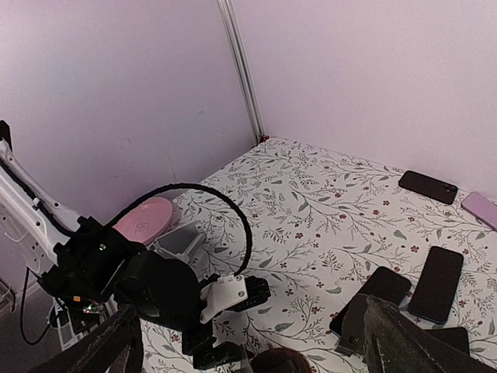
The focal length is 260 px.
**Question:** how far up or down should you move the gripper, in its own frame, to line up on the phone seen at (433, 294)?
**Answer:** 20.9 cm down

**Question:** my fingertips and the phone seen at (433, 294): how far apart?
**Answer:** Approximately 39.2 cm

